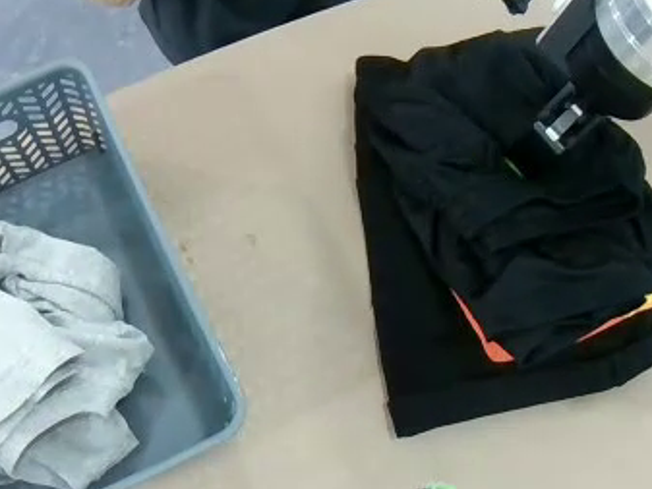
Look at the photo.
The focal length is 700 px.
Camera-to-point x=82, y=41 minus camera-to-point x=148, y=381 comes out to 1.124 m.
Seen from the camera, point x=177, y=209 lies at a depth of 0.589 m.
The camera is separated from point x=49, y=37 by 1.656 m.
